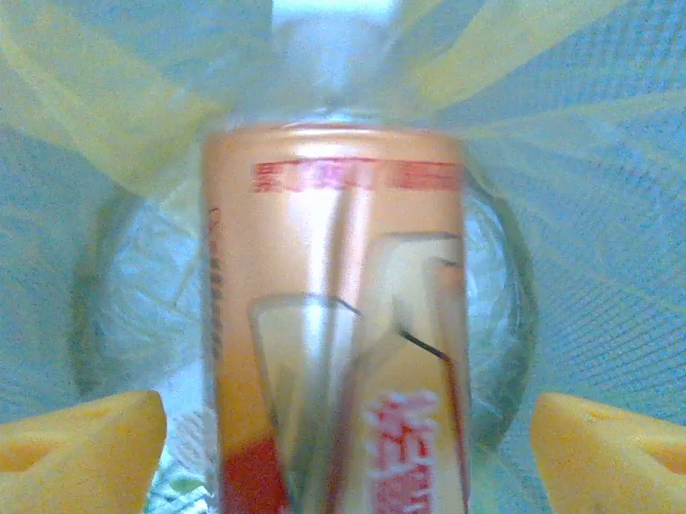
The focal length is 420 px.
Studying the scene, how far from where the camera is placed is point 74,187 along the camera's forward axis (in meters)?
0.191

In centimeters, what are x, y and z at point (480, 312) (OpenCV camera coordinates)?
(6.6, 2.9, 20.8)

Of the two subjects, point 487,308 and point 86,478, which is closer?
point 86,478

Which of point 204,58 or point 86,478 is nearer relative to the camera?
point 86,478

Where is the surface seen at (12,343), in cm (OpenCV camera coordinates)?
(-14.9, 4.0, 18.4)

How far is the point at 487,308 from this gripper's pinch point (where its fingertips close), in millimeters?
134

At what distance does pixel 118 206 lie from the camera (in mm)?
197

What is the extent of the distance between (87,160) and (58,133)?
0.050 feet

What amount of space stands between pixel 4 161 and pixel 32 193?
0.018 meters

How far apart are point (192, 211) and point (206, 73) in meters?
0.067

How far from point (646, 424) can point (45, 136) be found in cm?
22.8

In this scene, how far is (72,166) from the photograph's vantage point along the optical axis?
0.190 metres

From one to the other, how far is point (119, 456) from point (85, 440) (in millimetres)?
11

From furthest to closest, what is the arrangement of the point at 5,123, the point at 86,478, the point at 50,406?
the point at 50,406, the point at 5,123, the point at 86,478

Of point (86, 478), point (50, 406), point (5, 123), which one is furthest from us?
point (50, 406)

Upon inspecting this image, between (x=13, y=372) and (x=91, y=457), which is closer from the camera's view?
(x=91, y=457)

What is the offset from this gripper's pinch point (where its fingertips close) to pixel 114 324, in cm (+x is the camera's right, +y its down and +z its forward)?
(-11.1, -0.1, 10.4)

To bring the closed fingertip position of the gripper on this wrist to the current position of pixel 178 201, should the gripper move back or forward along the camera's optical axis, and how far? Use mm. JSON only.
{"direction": "forward", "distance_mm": 104}

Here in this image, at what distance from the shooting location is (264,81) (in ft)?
0.659

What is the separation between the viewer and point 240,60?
7.88 inches

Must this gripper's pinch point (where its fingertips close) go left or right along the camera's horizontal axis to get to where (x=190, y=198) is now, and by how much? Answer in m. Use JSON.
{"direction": "left", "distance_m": 0.075}

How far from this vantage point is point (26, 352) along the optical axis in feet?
0.622

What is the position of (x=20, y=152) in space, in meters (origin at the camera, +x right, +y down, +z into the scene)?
(-0.135, -0.042, 0.172)

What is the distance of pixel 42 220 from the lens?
0.187m

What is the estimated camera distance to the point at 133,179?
197 millimetres

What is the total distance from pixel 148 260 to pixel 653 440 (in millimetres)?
197

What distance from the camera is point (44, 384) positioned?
191 mm
